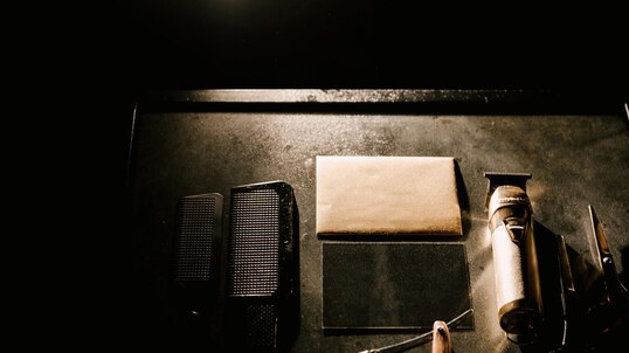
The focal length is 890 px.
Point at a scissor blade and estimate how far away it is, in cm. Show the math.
Pixel: (600, 239)
Endpoints: (591, 205), (606, 267)
Apparent size = sqrt((606 - 591)^2 + (267 - 205)^2) = 64 px
Actual size: about 5.7 cm
Depth = focal length * actual size / apparent size = 890 * 5.7 / 64 = 79.3 cm
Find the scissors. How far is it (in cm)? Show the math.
Pixel: (616, 303)
Endpoints: (589, 206), (628, 351)
Apparent size = sqrt((628 - 589)^2 + (351 - 206)^2) = 150 px
Actual size: about 13.0 cm
Depth = focal length * actual size / apparent size = 890 * 13.0 / 150 = 77.1 cm
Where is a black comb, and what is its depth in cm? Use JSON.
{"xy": [258, 282], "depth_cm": 80.5}
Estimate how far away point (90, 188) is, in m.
1.044
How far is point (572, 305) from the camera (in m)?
0.796
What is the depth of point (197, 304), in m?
0.801
